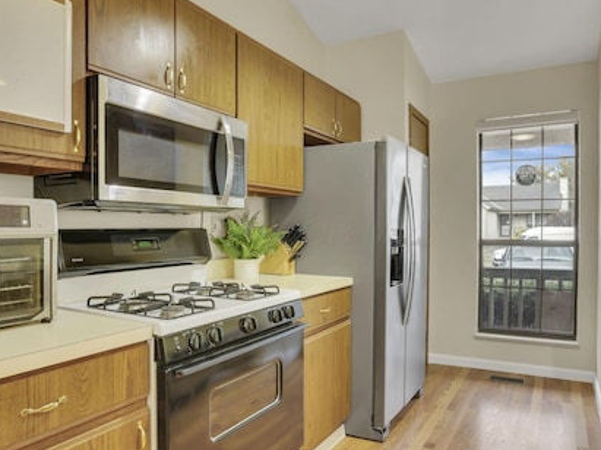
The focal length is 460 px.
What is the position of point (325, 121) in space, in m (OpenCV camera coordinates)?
(0.17, -0.66, 2.97)

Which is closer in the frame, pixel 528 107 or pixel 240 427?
pixel 240 427

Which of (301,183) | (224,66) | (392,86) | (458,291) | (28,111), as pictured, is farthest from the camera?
(458,291)

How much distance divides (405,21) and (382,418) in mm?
2553

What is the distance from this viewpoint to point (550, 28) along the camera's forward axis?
3.02 m

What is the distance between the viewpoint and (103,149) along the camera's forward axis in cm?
161

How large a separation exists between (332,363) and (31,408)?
4.97 ft

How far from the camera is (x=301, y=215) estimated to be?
109 inches

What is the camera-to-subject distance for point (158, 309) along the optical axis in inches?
64.1

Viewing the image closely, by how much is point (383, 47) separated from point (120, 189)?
2.32 m

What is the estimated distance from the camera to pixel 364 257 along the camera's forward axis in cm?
255

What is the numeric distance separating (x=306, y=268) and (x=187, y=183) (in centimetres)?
103

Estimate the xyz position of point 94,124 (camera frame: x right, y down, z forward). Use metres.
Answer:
(-0.67, -0.33, 1.60)

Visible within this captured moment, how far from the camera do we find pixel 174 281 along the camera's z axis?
7.52 feet

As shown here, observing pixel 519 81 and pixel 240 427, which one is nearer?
pixel 240 427

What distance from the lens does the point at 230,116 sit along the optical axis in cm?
219

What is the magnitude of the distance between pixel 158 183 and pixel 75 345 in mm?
752

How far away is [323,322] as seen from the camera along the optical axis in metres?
2.31

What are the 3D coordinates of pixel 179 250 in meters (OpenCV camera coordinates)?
(-0.57, 0.12, 2.28)

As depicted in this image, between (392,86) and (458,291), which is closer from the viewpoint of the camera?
(392,86)

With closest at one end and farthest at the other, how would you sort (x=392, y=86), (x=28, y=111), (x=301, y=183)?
1. (x=28, y=111)
2. (x=301, y=183)
3. (x=392, y=86)

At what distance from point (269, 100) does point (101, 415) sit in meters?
1.71

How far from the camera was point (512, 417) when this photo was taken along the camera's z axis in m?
2.77
